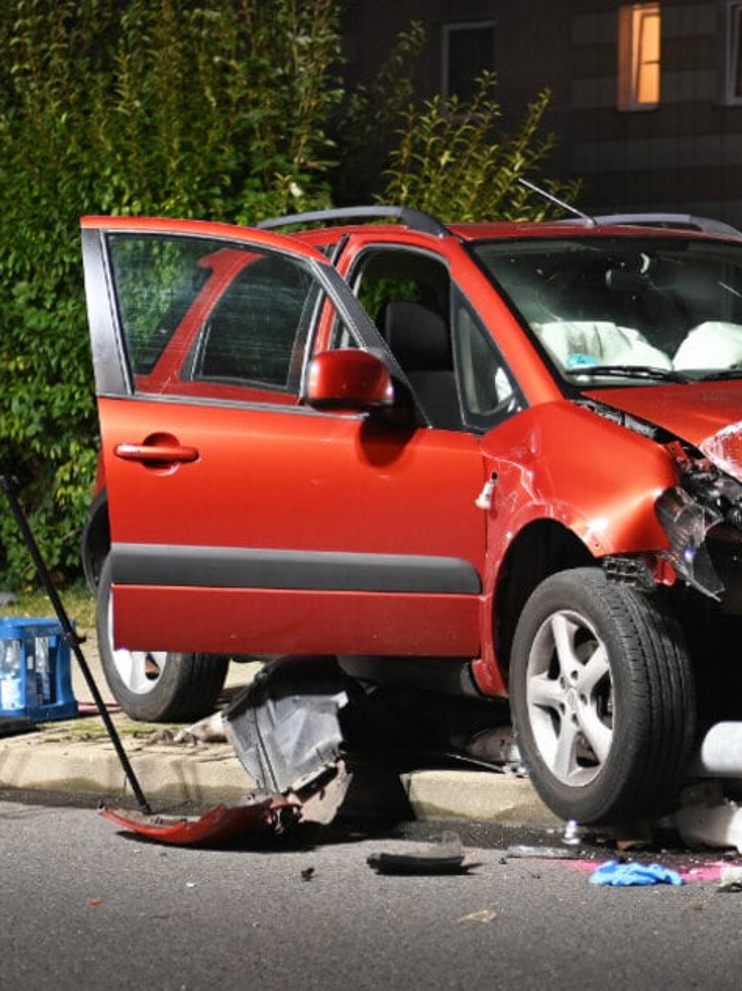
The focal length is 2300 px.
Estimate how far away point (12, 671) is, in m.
9.17
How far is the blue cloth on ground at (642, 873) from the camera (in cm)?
645.7
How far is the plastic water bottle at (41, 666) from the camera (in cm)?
923.4
